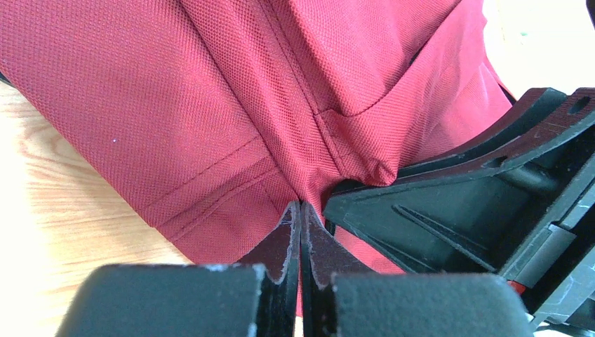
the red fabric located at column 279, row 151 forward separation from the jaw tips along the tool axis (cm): 1.2
